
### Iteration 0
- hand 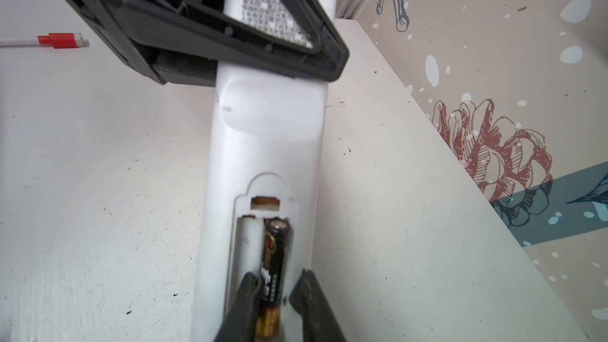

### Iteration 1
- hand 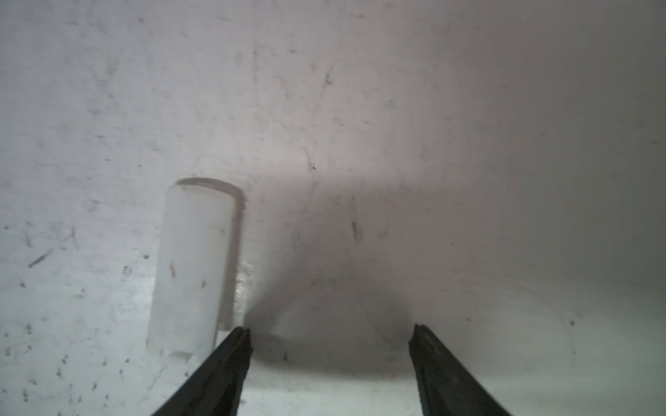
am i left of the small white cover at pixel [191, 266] no
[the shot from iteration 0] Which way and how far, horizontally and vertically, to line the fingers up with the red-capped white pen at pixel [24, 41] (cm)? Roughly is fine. left: 29 and up: 7
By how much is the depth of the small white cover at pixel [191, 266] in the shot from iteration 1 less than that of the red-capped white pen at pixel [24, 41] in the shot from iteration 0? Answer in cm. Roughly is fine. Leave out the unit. 18
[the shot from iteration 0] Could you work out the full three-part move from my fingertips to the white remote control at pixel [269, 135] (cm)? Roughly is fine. left: 0, up: 5 and forward: 3
